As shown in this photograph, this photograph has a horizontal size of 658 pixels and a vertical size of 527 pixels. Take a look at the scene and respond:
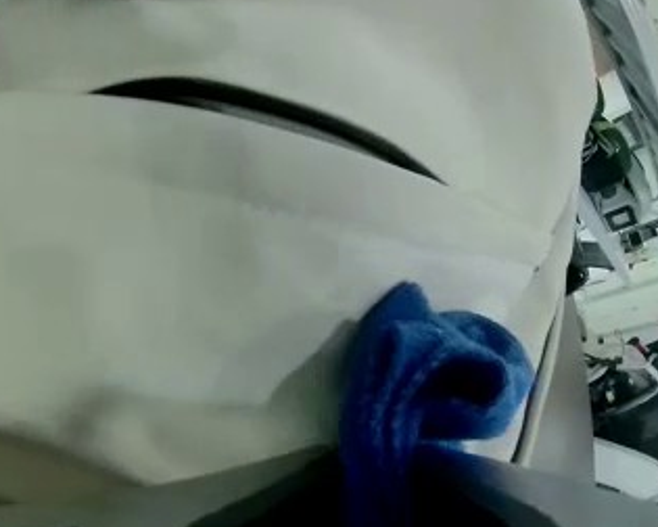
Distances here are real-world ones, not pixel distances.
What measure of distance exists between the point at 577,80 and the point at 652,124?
1.517 meters

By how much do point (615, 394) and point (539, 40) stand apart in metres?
1.062

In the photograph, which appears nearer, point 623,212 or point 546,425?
point 546,425

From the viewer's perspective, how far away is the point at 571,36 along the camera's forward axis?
0.108 m

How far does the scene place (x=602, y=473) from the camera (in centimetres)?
44.4

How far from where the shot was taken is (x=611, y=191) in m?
1.069

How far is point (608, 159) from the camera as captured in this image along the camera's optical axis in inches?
36.24

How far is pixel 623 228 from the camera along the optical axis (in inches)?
46.99

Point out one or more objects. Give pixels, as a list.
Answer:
- cloth [425, 381]

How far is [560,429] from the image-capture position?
11.26 inches

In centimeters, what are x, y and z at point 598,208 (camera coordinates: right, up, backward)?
(123.3, 28.7, -113.9)

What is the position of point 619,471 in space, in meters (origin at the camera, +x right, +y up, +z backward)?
(0.618, -0.450, -0.419)

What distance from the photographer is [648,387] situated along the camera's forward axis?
0.590m

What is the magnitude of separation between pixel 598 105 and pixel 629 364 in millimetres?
905

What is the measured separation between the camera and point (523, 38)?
0.364 ft

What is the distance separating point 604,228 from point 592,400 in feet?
3.186
